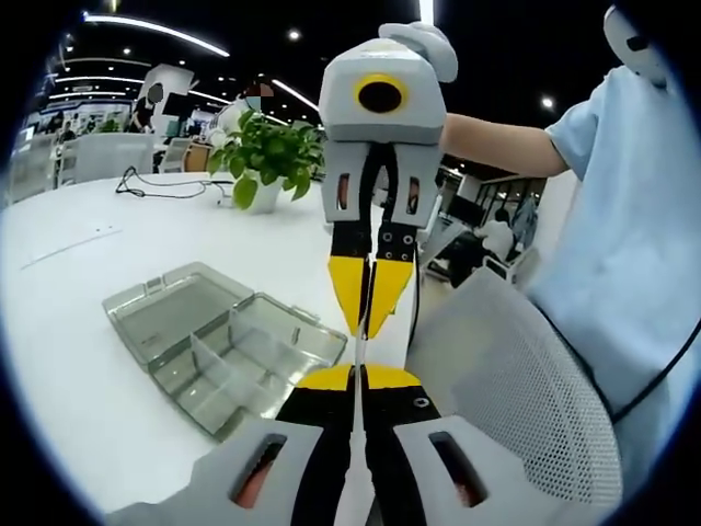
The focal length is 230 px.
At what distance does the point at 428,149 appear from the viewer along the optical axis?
13.4cm

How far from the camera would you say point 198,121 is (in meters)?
3.197

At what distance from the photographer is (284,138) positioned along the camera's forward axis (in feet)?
1.818

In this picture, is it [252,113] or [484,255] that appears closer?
[252,113]

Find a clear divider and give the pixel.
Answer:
(359, 354)

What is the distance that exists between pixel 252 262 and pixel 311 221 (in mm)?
393

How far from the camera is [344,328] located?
1.033 ft

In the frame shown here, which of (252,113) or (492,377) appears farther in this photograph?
(252,113)

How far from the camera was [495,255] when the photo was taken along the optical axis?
90.15 inches

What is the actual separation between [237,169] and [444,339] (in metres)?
0.625

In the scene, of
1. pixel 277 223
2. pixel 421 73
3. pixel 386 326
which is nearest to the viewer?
pixel 421 73

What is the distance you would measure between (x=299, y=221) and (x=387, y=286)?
0.629 meters

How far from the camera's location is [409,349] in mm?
338

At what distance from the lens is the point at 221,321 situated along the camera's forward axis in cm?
19.1

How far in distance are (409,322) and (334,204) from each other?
304 millimetres

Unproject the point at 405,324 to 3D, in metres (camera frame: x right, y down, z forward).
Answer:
(0.084, 0.107, 0.376)

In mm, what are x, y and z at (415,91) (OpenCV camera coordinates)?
(31, -88, 93)

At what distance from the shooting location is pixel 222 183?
2.772ft
